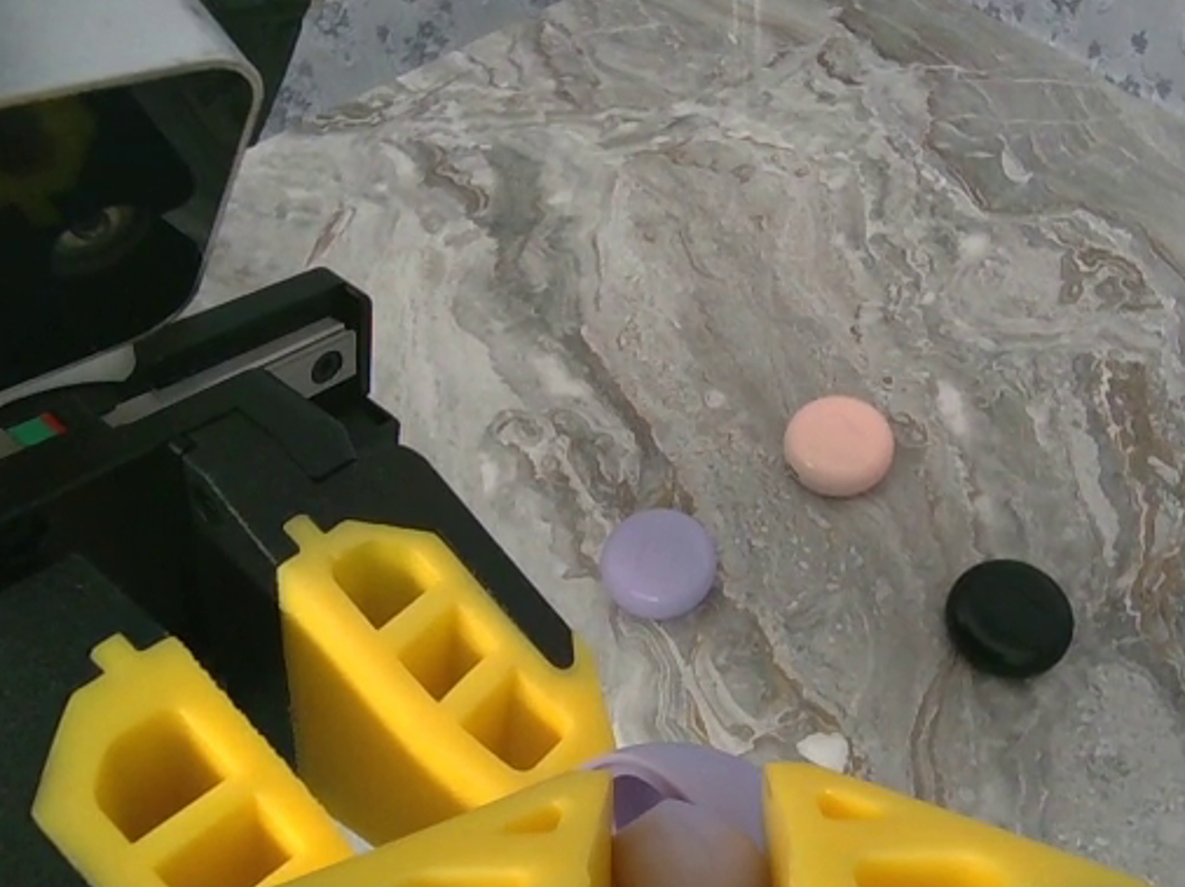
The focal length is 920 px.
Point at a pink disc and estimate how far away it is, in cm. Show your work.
Position in the image: (841, 441)
Edges: (785, 447), (893, 447)
Apparent size = 893 - 785 = 108 px
True size ≈ 4.8 cm
Depth = focal length · true size / apparent size = 920 · 4.8 / 108 = 40.9 cm
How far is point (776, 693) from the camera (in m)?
0.370
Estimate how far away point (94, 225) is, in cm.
7.6
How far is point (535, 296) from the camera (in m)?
0.501
